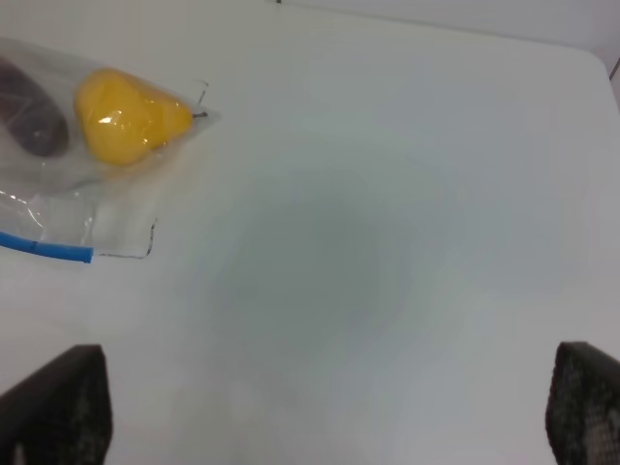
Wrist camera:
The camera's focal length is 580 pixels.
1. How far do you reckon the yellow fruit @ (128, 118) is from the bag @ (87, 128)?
about 3.4 cm
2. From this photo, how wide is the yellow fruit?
about 7.3 cm
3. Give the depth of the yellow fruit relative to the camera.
about 48.6 cm
